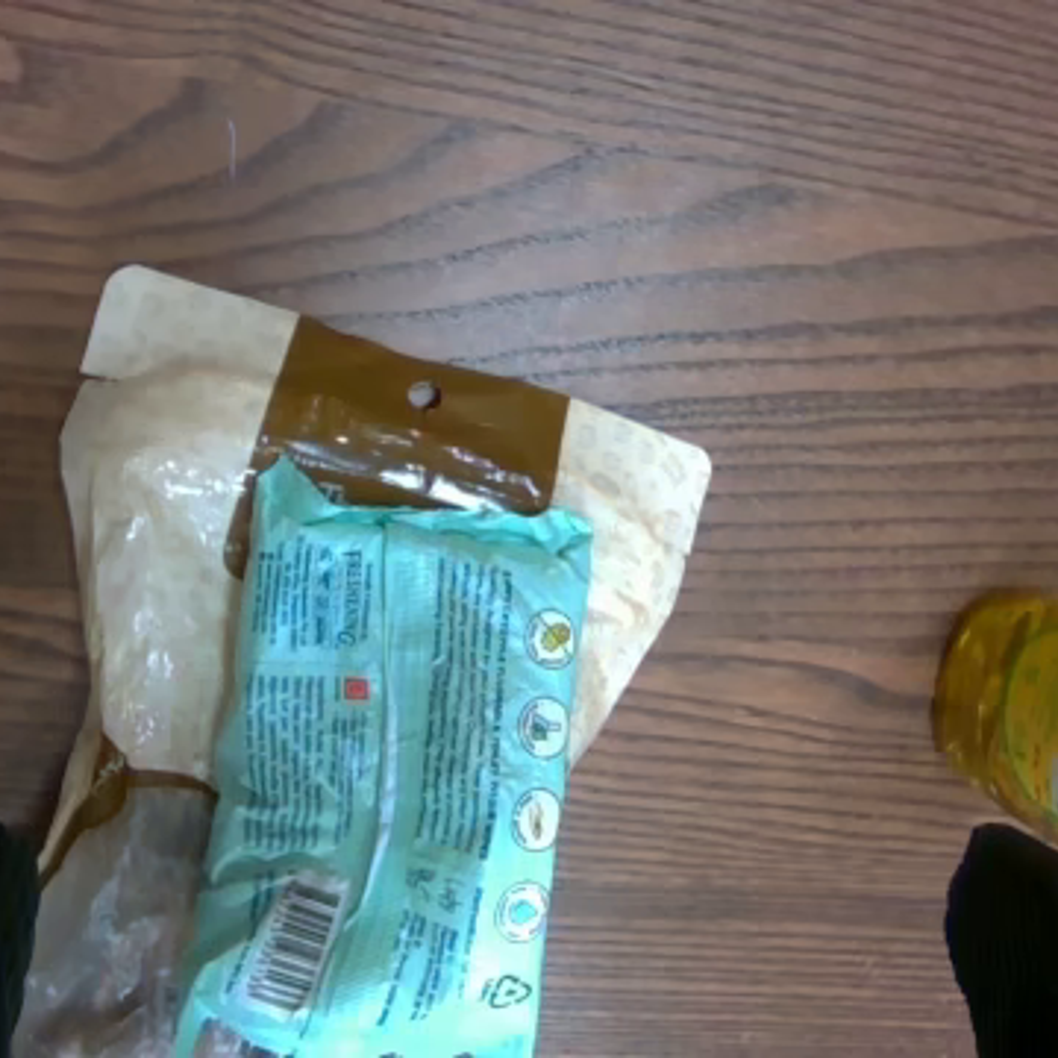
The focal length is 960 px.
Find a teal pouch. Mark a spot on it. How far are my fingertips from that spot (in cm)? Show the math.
Where the fingertips would meet: pixel (468, 869), depth ≈ 9.5 cm
Teal pouch: pixel (412, 606), depth ≈ 20.0 cm
Forward = object depth - fingertip depth = 20.0 - 9.5 = 10.5 cm
Right of the fingertips ≈ -1.3 cm
Down from the fingertips ≈ -1.8 cm
Total distance = √(forward² + right² + down²) = √(10.5² + (-1.3)² + (-1.8)²) = 10.7 cm
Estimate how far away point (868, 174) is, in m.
0.25
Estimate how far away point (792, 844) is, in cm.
27.3
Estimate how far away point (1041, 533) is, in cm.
27.2
